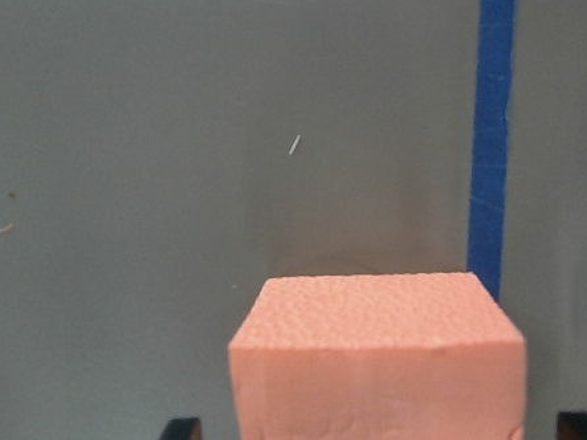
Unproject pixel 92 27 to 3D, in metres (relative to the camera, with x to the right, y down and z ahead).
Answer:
(-0.057, -0.054, 0.176)

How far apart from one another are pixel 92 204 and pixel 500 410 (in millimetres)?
126

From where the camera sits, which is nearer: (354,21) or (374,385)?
(374,385)

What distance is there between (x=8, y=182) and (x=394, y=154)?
4.44 inches

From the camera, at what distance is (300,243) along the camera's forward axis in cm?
17.9

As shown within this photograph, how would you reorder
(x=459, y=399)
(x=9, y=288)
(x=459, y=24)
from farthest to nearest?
(x=9, y=288), (x=459, y=24), (x=459, y=399)

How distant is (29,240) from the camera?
0.187m

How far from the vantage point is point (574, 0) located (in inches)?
6.39

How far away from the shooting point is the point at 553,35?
0.539 ft

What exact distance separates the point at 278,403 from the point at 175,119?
0.297 ft

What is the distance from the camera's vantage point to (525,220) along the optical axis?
17.2 centimetres

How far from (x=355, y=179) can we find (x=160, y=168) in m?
0.056

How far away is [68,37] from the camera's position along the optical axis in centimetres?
17.7

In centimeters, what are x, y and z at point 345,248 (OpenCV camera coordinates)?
(1.5, 0.8, 17.8)

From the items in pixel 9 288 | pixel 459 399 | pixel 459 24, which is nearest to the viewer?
pixel 459 399

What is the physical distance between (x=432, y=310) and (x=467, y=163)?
0.050 meters

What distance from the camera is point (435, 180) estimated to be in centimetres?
17.3

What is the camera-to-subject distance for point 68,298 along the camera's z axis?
0.619ft

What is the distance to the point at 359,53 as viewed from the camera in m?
0.170

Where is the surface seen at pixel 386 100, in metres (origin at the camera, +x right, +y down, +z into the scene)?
(0.026, -0.034, 0.171)

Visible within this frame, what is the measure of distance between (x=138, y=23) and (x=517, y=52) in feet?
0.348

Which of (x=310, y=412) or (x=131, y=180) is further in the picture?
(x=131, y=180)

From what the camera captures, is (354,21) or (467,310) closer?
(467,310)
